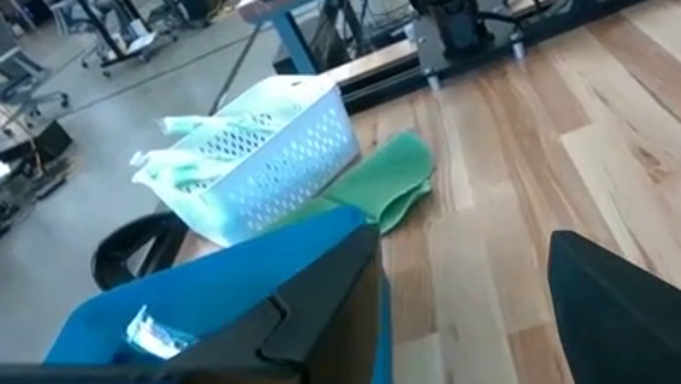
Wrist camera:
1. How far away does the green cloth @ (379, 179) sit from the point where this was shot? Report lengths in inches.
20.9 in
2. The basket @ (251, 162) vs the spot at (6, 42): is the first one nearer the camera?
yes
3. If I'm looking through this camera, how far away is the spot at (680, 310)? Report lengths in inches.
2.6 in
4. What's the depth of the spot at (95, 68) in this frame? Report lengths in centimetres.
581.7 cm
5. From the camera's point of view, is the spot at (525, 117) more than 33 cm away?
yes
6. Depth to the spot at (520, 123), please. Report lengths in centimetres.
51.8 cm
